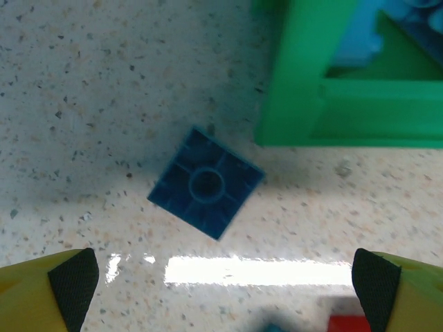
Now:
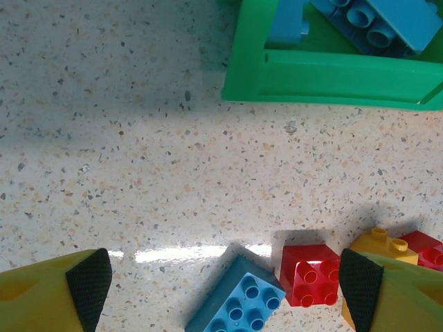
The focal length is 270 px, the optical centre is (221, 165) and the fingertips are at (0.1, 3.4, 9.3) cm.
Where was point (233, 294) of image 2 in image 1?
out of view
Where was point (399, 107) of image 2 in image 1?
out of view
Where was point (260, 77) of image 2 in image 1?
[312, 116]
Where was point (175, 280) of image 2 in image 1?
out of view
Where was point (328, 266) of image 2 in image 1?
out of view
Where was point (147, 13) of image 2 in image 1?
[162, 29]
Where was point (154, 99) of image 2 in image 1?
[169, 134]
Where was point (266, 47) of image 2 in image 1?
[321, 75]
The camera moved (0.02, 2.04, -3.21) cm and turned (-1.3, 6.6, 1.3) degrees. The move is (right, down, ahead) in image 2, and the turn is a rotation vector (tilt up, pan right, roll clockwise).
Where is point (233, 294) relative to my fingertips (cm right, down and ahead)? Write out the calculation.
Match in image 1: out of view, so can't triangulate
Depth ≈ 15.8 cm
Right of the camera = (x - centre x) * depth / focal length = (233 - 221) * 15.8 / 270 = 0.7 cm
Down from the camera = (y - centre y) * depth / focal length = (294 - 165) * 15.8 / 270 = 7.5 cm
Offset = (right, down, depth) - fingertips = (0.7, 7.5, 15.8) - (0.1, 3.4, 9.3) = (0.6, 4.1, 6.5) cm
Between the fingers? no
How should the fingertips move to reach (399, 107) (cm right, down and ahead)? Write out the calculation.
Match in image 1: out of view, so can't triangulate
Depth ≈ 13.9 cm
Right of the camera = (x - centre x) * depth / focal length = (399 - 221) * 13.9 / 270 = 9.2 cm
Down from the camera = (y - centre y) * depth / focal length = (107 - 165) * 13.9 / 270 = -3.0 cm
Offset = (right, down, depth) - fingertips = (9.2, -3.0, 13.9) - (0.1, 3.4, 9.3) = (9.1, -6.4, 4.6) cm
Between the fingers? no
